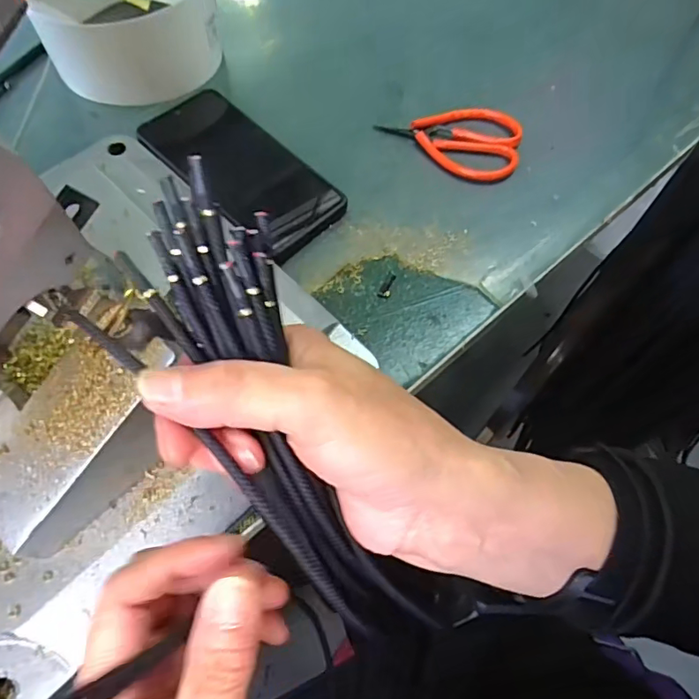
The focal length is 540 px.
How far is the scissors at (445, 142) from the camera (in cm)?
41.9
